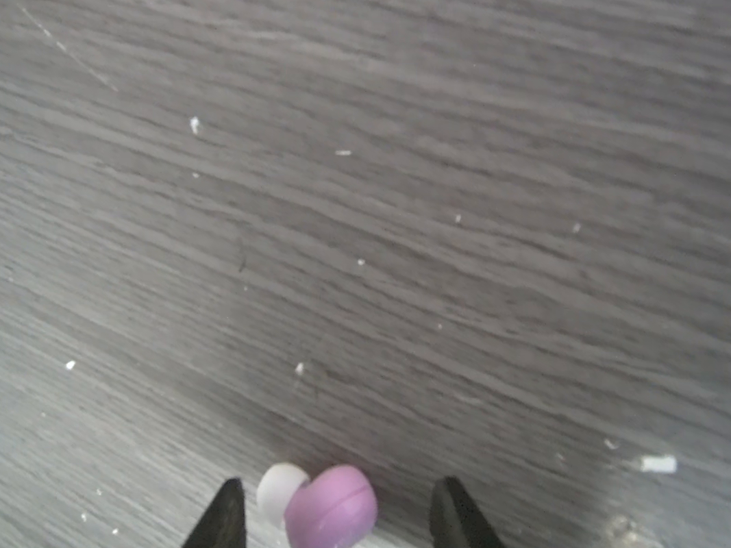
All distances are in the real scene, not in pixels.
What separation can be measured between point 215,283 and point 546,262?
74mm

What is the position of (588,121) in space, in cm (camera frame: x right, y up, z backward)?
(4.1, 2.6, -8.5)

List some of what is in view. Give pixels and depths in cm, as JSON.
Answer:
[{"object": "lilac earbud", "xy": [329, 517], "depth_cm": 9.7}]

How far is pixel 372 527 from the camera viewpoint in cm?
11.0

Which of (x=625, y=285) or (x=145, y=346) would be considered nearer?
(x=625, y=285)

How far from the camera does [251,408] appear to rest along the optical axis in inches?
4.44

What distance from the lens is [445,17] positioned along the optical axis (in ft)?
0.286

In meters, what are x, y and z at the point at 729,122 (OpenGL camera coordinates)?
(0.061, 0.024, -0.080)

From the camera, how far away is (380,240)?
98 mm

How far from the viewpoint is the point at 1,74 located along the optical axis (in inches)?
4.55

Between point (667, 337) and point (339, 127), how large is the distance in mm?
73

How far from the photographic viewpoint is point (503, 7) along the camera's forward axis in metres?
0.084

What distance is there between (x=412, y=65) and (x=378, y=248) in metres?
0.036

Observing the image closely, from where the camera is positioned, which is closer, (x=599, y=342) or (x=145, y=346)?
(x=599, y=342)

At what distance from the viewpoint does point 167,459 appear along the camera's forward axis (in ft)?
0.400

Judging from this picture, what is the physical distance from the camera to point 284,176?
10.1 cm

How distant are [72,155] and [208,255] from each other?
0.150ft
